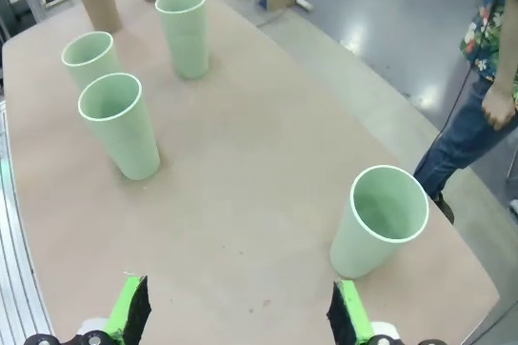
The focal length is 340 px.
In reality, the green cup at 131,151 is 7.8cm wide.
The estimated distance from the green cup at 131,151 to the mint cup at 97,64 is 14.9cm.
